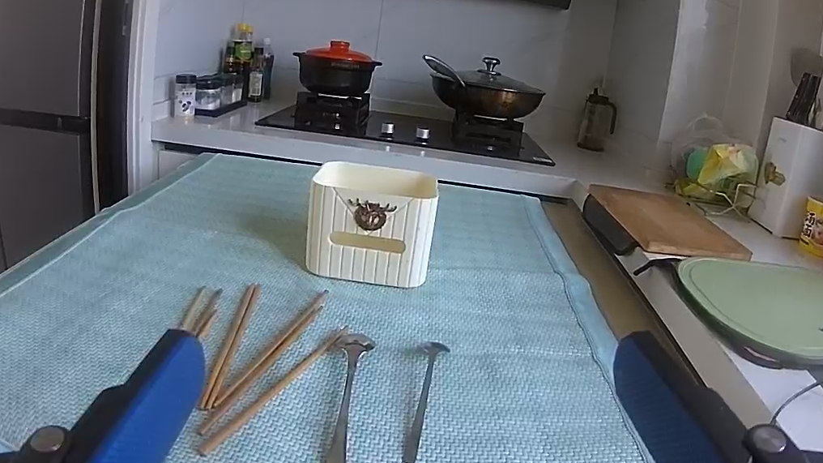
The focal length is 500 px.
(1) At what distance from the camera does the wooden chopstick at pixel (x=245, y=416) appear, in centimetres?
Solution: Looks like 37.1cm.
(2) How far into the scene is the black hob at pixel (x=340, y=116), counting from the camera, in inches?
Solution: Roughly 53.1in.
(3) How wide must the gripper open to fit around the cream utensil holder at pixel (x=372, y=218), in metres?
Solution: 0.158m, roughly.
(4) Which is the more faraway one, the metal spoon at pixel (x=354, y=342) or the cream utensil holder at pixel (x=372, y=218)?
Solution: The farther one is the cream utensil holder.
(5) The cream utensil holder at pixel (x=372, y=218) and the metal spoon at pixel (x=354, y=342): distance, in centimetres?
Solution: Straight line: 16.9cm.
